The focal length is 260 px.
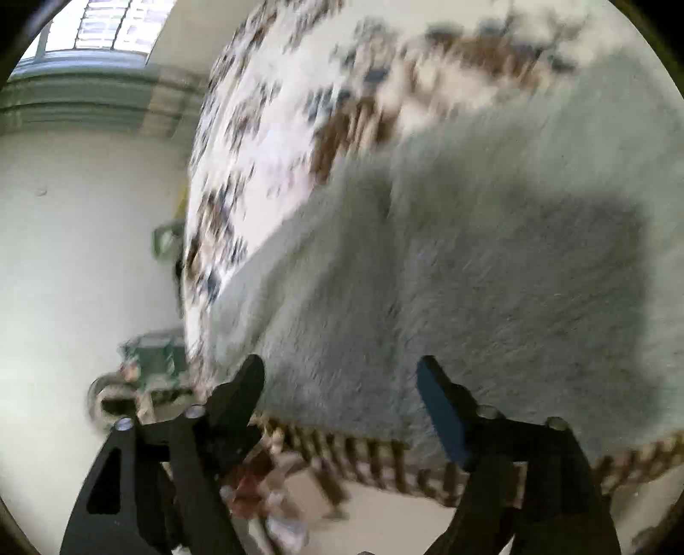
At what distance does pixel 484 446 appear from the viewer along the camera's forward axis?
0.056 meters

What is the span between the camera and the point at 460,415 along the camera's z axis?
70 millimetres

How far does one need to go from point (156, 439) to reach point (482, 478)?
0.094 m

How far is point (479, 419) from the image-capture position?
0.220 feet

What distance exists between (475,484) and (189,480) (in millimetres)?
68

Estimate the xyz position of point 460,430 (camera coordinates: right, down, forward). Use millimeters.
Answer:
(36, 43, 65)

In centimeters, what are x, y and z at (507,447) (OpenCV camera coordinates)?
(4.7, 4.4, 5.2)

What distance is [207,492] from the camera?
0.040 metres

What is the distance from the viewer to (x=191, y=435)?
0.195 feet

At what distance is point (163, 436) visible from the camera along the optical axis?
0.198 ft

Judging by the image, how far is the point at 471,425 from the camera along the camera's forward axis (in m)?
0.065

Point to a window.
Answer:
[111,25]

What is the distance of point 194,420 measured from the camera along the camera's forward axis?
0.066m
